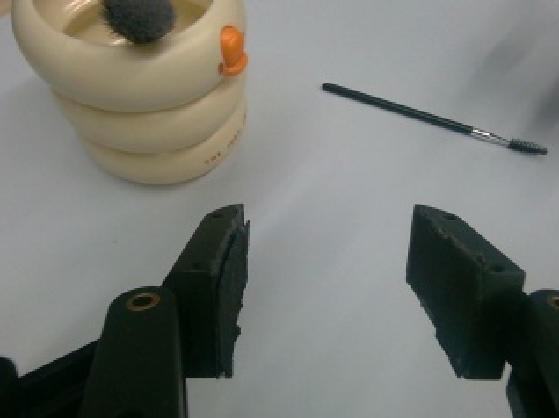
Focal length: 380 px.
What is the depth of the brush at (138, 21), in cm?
12.9
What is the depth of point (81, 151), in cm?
23.9
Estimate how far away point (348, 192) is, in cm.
24.9
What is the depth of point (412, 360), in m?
0.208
